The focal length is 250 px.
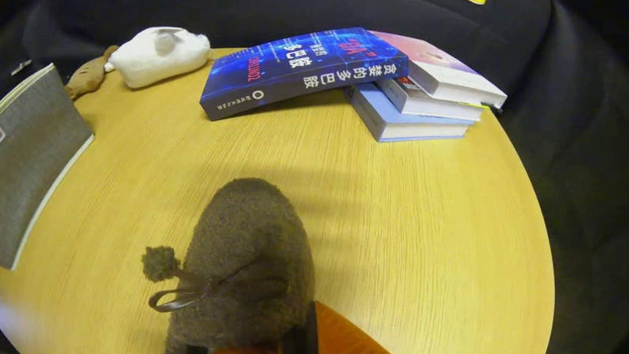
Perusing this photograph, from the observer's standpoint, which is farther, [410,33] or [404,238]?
[410,33]

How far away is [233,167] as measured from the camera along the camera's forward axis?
252 millimetres

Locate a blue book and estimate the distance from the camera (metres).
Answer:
[297, 72], 0.271 metres

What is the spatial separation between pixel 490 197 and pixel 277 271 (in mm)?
275

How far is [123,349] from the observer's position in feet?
0.372

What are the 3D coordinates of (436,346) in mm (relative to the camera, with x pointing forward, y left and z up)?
(141, -104, -153)

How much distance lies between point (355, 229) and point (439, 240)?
8.5 cm

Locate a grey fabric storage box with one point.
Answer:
[11,164]

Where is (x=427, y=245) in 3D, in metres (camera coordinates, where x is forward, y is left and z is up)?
(0.207, -0.105, -0.070)

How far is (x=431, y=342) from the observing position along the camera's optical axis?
144mm

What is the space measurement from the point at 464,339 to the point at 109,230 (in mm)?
365

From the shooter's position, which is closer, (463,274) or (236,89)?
(463,274)

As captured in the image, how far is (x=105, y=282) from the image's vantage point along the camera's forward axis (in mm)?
154

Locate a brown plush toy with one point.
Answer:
(89, 76)

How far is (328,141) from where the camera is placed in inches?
11.43

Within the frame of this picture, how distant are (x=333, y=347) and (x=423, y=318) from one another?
0.122m

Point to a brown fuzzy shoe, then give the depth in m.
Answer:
(250, 259), 0.119 m

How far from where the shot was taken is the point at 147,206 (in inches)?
8.39

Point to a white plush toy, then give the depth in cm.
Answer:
(161,54), 32.1 cm

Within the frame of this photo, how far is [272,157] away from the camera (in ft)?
0.872

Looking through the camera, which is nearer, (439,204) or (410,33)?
(439,204)

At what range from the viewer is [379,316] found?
162 mm
